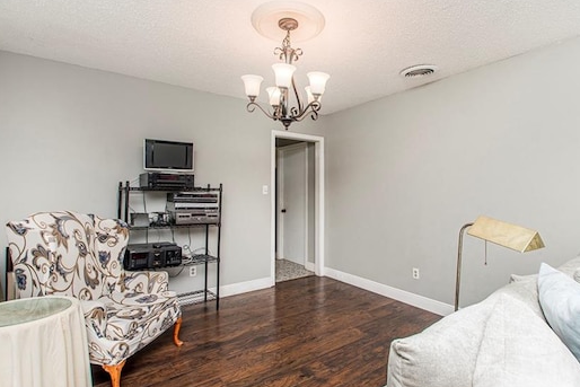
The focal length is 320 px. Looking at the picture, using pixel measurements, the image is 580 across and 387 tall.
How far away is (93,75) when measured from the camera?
3083mm

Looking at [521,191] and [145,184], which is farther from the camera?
[145,184]

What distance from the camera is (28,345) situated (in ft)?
4.99

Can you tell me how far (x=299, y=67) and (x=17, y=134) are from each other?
8.01 ft

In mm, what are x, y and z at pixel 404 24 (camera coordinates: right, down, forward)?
(781, -1149, 2150)

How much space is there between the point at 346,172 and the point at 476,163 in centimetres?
172

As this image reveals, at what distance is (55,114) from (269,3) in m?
2.22

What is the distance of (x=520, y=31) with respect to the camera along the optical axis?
220cm

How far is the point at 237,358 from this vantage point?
94.2 inches

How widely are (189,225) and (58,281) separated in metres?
1.20

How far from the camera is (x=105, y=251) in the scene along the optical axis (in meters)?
2.57

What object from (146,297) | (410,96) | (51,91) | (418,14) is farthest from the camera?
(410,96)

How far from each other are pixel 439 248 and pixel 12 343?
322 centimetres

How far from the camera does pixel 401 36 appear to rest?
232cm

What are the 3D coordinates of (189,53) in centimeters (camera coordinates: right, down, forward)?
(-83, -115, 270)

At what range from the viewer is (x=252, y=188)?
4.02m

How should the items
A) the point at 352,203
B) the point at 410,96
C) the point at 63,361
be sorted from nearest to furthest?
the point at 63,361 < the point at 410,96 < the point at 352,203

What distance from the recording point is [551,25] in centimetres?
212

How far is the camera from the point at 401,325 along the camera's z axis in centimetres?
290

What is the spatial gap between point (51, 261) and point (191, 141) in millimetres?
1832

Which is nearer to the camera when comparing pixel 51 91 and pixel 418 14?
pixel 418 14

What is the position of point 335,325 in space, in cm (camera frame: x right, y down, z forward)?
(43, 123, 294)

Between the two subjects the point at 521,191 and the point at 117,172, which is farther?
the point at 117,172
